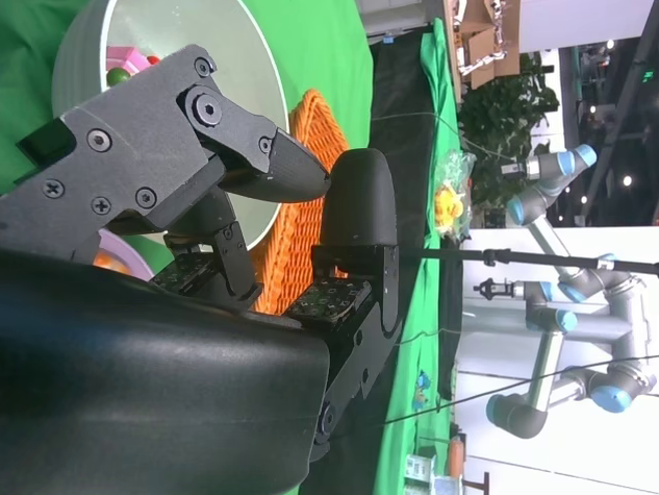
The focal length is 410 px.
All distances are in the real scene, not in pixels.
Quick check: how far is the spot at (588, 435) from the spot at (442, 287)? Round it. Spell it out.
four feet
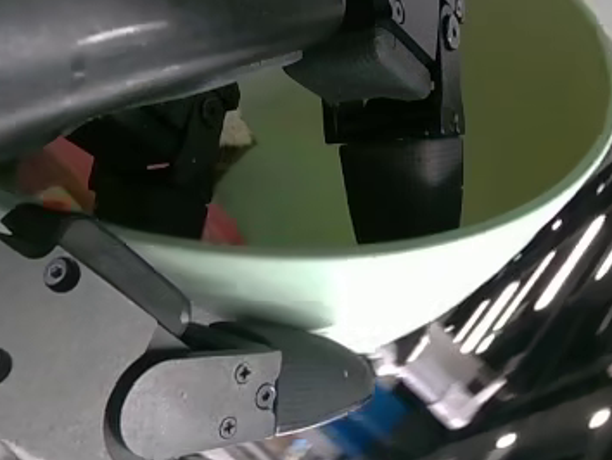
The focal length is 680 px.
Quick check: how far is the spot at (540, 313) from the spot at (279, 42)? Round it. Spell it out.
twenty-two feet
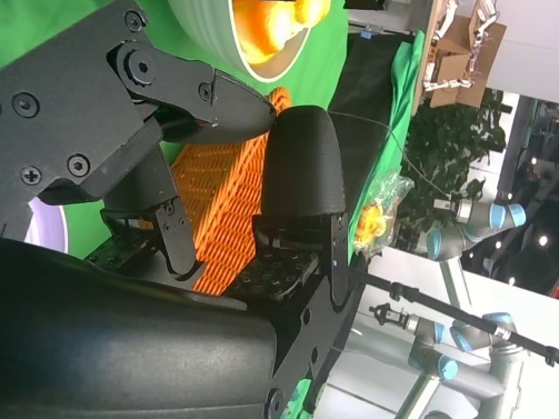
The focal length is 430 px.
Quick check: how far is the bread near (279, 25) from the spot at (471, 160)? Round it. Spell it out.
fifteen feet
